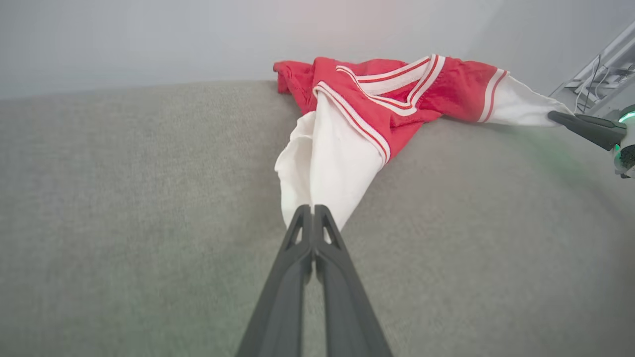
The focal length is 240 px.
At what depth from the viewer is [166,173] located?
0.672ft

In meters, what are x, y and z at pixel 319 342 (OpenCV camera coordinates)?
(0.001, 0.108, 0.149)

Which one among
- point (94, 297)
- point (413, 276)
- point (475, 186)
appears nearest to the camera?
point (94, 297)

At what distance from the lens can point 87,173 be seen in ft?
0.635

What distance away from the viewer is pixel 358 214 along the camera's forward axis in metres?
0.212

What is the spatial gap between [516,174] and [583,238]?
0.320 feet

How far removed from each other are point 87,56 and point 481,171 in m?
0.531

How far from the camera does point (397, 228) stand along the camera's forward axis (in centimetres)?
21.1

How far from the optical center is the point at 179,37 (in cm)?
34.1

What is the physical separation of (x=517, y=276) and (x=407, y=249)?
107mm

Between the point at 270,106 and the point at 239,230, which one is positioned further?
the point at 270,106

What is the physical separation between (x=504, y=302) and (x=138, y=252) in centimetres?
28.3

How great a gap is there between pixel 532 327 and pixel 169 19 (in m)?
0.519

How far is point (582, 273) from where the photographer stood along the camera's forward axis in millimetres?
228

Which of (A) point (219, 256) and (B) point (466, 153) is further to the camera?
(B) point (466, 153)

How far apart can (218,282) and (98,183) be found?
13.1cm

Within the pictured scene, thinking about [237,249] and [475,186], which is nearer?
[237,249]

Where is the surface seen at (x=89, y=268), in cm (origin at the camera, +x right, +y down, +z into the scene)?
(-14.9, 6.5, 15.1)

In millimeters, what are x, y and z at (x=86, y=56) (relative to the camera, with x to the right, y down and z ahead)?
(-315, -155, 315)

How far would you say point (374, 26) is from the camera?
437 mm

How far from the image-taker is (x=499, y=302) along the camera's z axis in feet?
0.627

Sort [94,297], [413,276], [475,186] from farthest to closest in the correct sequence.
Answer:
[475,186] > [413,276] > [94,297]

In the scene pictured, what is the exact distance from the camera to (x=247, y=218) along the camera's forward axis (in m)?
0.191
